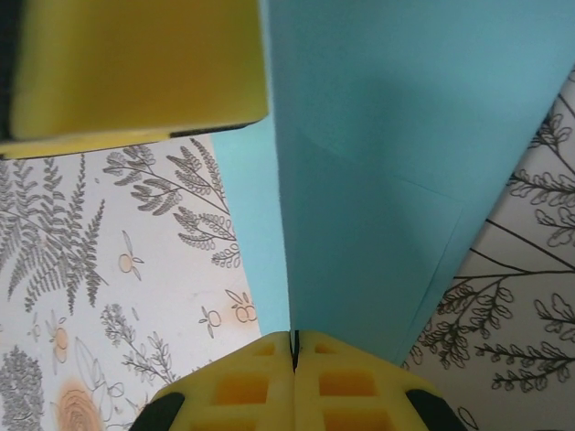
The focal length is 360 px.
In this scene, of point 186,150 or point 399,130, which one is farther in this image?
point 186,150

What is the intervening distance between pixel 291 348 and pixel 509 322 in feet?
0.163

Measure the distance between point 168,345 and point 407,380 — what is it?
0.102 meters

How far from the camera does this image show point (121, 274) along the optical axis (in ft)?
0.501

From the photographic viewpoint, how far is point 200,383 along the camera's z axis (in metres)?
0.066

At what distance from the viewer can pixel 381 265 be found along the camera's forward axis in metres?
0.094

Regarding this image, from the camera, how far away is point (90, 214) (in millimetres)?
164

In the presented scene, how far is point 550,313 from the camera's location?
0.076 m

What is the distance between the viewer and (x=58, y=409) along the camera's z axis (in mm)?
181

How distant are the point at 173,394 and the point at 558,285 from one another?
81 millimetres

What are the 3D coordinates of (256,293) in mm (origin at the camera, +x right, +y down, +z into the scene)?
(-10, 25, 116)

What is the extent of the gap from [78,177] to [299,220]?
0.121 m

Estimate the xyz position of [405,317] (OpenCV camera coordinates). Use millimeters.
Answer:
(30, 26, 92)

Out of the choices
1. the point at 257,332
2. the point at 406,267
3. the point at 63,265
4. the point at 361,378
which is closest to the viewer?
the point at 361,378

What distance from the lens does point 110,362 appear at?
0.158 meters

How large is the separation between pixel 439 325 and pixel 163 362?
105mm

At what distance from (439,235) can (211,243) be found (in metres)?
0.075

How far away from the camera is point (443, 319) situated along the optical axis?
8.7 centimetres

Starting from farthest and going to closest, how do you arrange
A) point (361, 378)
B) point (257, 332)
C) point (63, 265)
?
point (63, 265) > point (257, 332) > point (361, 378)

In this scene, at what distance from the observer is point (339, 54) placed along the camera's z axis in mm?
97

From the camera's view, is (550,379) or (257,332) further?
(257,332)

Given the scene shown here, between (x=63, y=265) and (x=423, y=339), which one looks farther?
(x=63, y=265)

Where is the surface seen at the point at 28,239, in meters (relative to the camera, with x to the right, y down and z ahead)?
(-0.142, 0.013, 0.194)
